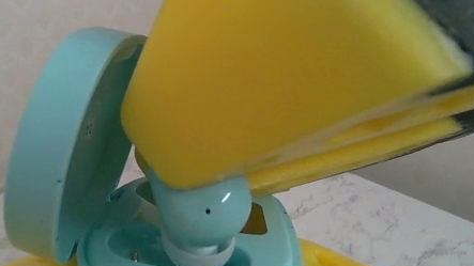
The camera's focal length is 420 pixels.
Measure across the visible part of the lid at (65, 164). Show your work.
Physical size ≈ 3.4 cm
Edges: (36, 253), (110, 30)
Apparent size = sqrt((110 - 36)^2 + (253 - 30)^2) = 235 px
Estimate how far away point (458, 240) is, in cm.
57.1
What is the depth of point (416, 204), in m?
0.638
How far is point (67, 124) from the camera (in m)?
0.053
